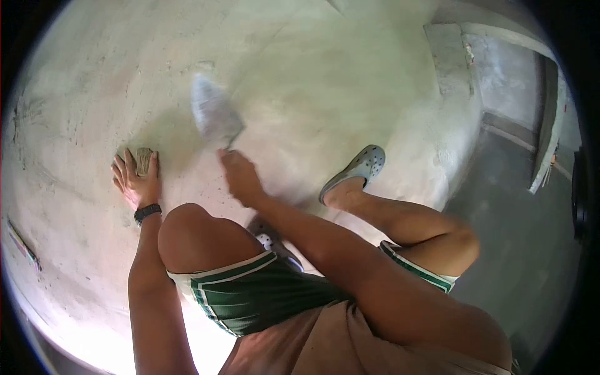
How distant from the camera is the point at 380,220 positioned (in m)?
0.51

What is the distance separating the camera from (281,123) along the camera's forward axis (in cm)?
49.6

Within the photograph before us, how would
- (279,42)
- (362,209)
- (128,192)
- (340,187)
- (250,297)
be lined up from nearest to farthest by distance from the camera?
(250,297)
(128,192)
(279,42)
(362,209)
(340,187)

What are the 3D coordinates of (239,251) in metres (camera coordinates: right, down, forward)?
(-0.091, 0.097, 0.311)

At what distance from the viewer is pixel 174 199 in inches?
18.31

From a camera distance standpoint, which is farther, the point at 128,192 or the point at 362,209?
the point at 362,209

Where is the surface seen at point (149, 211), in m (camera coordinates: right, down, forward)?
(-0.343, 0.039, 0.366)

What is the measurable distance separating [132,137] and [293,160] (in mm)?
466

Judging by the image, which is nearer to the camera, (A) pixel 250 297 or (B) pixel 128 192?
(A) pixel 250 297

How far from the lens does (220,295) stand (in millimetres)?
261

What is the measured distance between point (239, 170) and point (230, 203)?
20.1 centimetres

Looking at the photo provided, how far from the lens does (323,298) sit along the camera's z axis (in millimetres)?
325

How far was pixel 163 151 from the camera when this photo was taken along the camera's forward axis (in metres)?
0.40

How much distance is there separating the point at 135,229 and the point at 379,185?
0.96 m

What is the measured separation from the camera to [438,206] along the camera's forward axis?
135.8cm

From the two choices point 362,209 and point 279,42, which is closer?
point 279,42

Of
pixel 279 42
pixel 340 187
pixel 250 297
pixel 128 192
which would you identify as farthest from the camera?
pixel 340 187

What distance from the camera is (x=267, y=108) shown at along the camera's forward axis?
45.5 cm

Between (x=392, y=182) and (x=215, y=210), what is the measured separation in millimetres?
793

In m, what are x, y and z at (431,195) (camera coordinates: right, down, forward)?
(1.018, 0.005, 1.154)

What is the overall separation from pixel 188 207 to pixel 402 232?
0.51 meters

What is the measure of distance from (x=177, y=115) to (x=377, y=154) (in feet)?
2.11

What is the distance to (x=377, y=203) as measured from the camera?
54.1 centimetres
